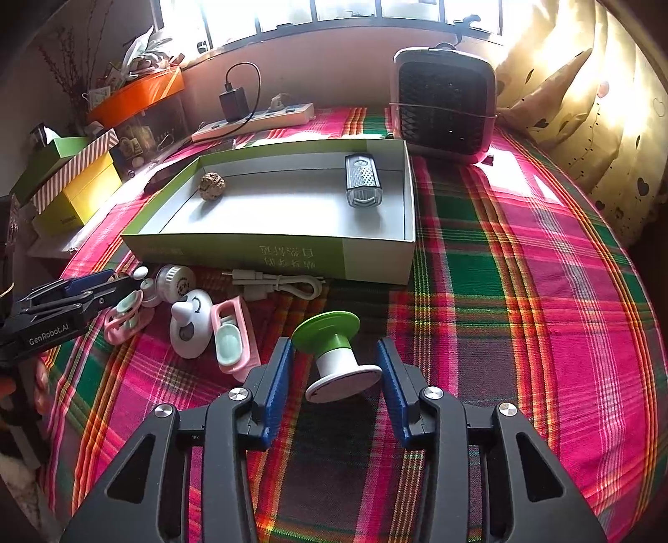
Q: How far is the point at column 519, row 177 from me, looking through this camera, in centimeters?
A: About 23.0 cm.
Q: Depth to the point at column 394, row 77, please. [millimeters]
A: About 205 mm.
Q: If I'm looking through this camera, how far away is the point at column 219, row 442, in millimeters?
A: About 55 mm.
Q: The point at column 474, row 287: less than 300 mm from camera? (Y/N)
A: Y.
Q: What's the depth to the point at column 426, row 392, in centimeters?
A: About 7.7 cm.
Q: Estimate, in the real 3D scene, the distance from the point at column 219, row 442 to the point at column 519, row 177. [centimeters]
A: About 35.3 cm.
